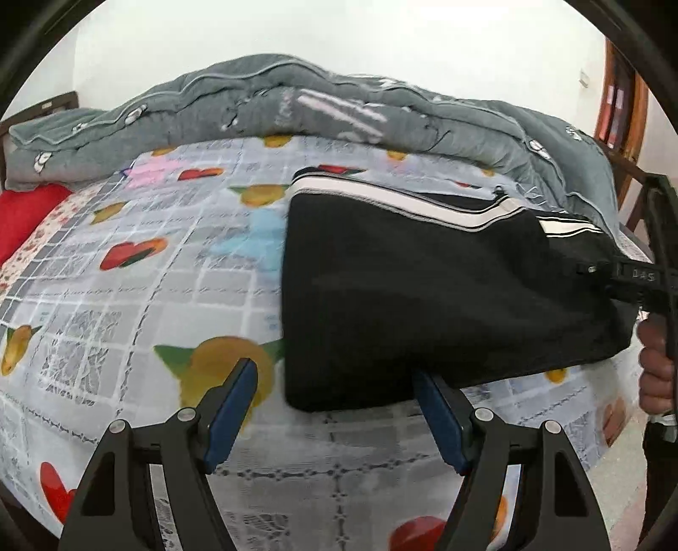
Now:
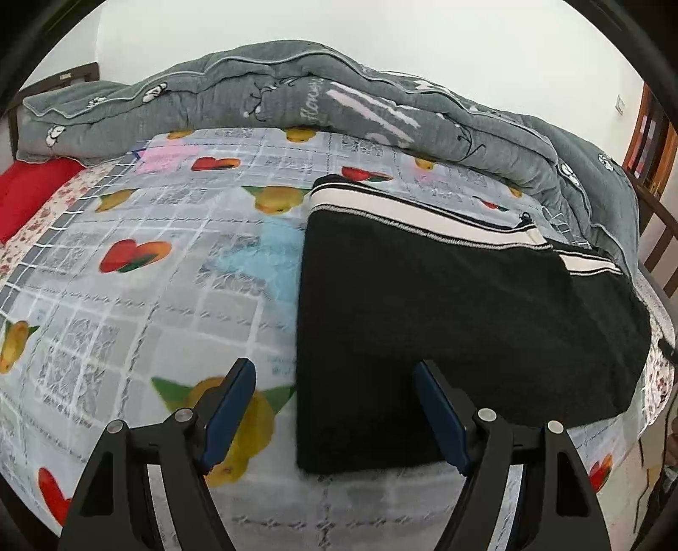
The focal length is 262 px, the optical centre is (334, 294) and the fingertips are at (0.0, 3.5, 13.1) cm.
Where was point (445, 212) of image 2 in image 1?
[420, 195]
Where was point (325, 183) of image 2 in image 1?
[302, 174]
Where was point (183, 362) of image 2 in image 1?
[185, 329]
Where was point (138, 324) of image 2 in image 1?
[141, 305]
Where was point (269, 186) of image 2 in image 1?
[253, 185]
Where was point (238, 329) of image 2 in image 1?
[235, 297]
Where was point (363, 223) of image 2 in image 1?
[339, 202]
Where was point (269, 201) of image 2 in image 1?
[254, 197]
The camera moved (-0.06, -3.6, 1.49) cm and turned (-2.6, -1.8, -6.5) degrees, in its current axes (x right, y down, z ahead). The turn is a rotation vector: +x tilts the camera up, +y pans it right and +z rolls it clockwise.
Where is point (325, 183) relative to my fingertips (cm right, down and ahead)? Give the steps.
In image 1: (302, 174)
Lens distortion: too large to triangulate
Depth by eye: about 24.1 cm
Right of the camera: about -0.9 cm
Down from the camera: about -10.9 cm
Offset = (right, down, depth) - fingertips = (-0.9, -10.9, 24.1) - (0.0, 3.5, 13.1) = (-0.9, -14.4, 11.0) cm
Would closing now pinch that exact spot? no
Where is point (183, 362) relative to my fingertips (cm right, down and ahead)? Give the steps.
In image 1: (185, 329)
Lens distortion: too large to triangulate
Depth by eye: about 13.6 cm
Right of the camera: about -9.2 cm
Down from the camera: about 4.2 cm
Offset = (right, down, depth) - fingertips = (-9.2, 4.2, 13.6) - (0.0, 3.5, 13.1) = (-9.2, 0.7, 0.5) cm
Would closing now pinch that exact spot? no
